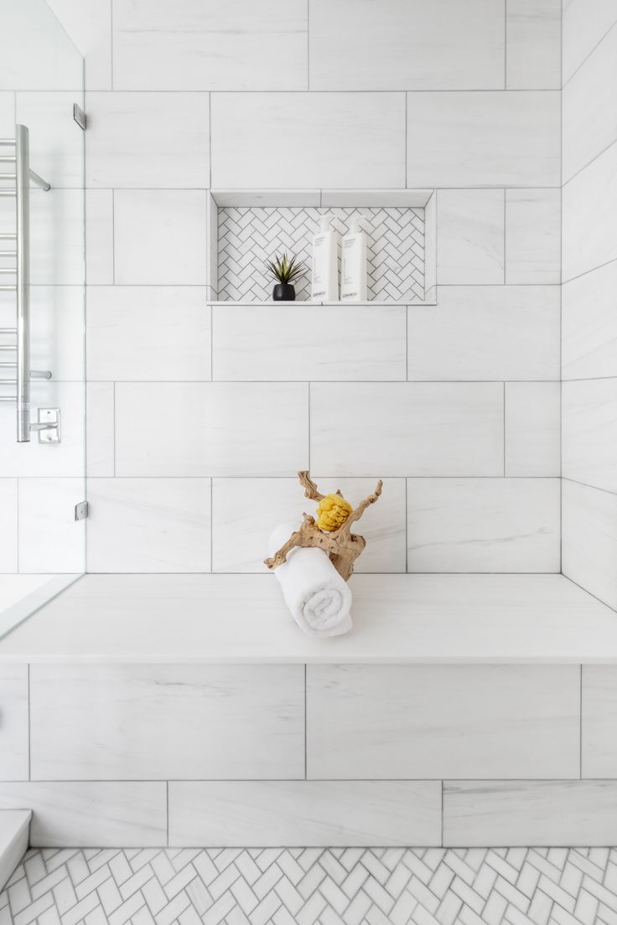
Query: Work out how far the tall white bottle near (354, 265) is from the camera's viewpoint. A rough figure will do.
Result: Estimated at 2.0 meters.
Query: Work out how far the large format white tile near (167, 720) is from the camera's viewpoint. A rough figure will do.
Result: Estimated at 1.6 meters.
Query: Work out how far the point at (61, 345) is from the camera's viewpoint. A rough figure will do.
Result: Estimated at 1.9 meters.
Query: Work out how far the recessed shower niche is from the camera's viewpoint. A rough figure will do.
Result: Estimated at 2.1 meters.
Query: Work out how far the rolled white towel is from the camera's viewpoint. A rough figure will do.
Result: Estimated at 1.5 meters.
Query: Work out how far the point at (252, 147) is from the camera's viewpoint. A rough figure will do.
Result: Estimated at 2.0 meters.
